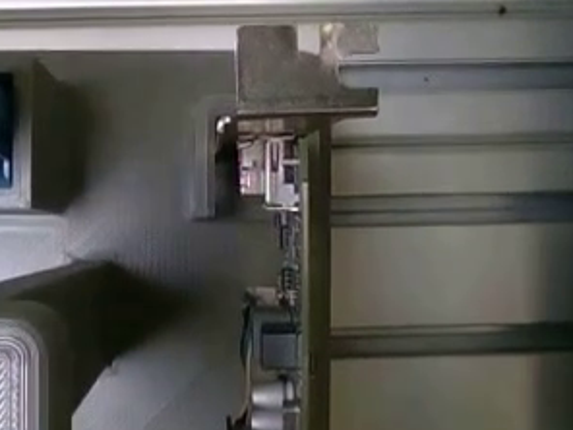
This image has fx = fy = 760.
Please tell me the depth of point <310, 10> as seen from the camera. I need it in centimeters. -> 23.3 cm.
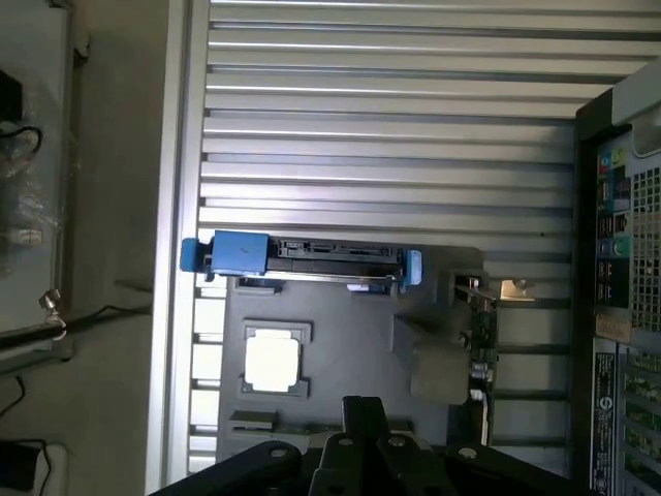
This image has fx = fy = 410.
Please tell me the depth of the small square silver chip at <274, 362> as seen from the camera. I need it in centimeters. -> 33.0 cm.
